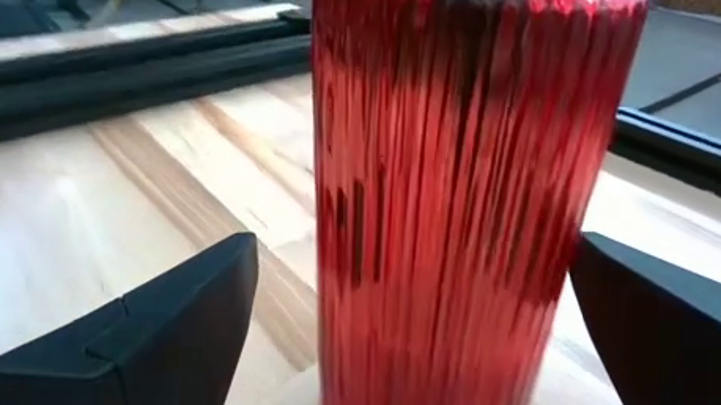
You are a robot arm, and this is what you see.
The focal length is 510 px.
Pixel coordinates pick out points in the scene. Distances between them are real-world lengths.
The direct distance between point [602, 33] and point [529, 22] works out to 10 mm.
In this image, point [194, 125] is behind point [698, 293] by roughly 205 mm.
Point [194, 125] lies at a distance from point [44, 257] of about 114 mm.
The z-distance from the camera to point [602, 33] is 63 mm.
